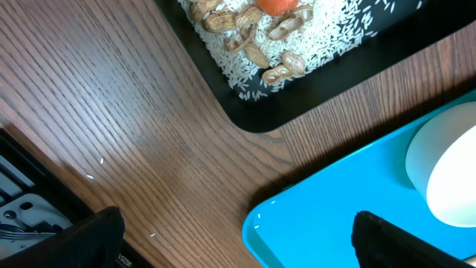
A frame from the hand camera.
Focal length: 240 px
I need to line up with the black tray seen at (410,29). How far sideways in metres? Roughly is fine. Number only. Count right as positive. +0.13
Up or down in my own frame, to aim at the black tray seen at (410,29)? up
tcp to the black tray seen at (410,29) along the approach axis, how far
In metres, please. Roughly is fine. Number only. 0.12
